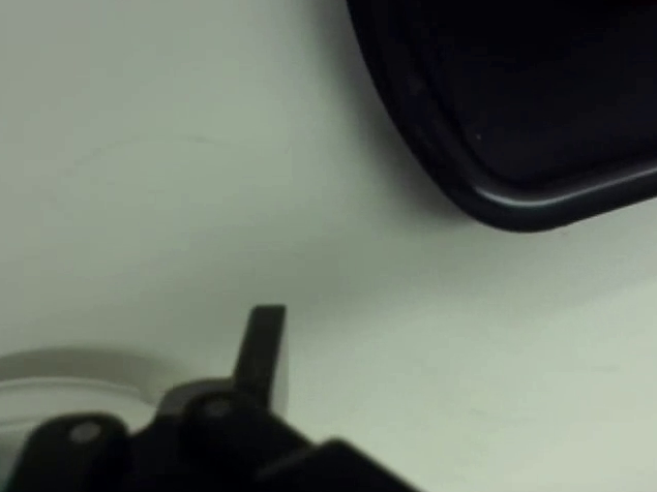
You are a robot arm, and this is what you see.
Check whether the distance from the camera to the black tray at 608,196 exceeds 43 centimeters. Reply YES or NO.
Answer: NO
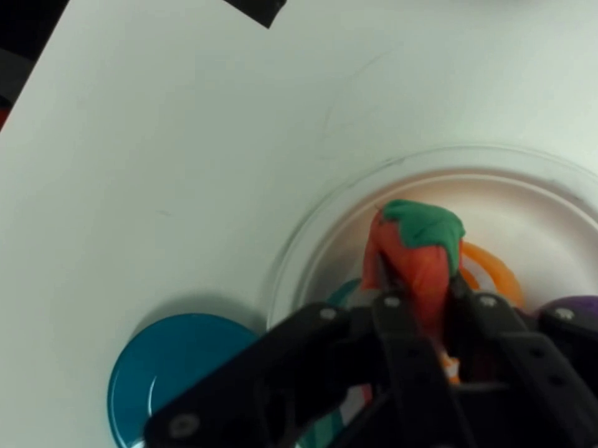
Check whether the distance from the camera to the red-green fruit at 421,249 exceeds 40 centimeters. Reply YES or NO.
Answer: NO
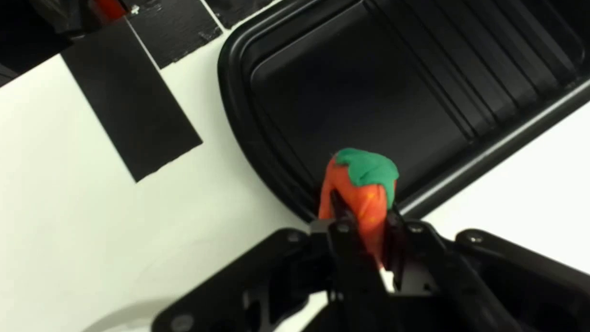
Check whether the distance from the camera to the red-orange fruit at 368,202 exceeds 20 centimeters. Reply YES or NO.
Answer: NO
